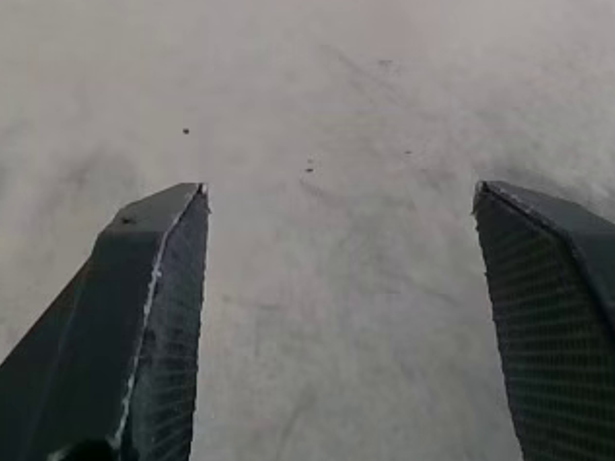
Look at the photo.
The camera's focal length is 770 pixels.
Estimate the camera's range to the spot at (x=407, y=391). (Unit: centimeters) 20.2 centimeters
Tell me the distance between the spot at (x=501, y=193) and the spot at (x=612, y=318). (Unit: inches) 1.4 inches
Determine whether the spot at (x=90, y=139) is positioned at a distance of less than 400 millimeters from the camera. Yes
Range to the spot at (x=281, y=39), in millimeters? 260 millimeters
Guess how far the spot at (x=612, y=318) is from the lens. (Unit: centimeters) 7.0 centimeters
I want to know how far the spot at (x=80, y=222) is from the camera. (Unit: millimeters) 182 millimeters
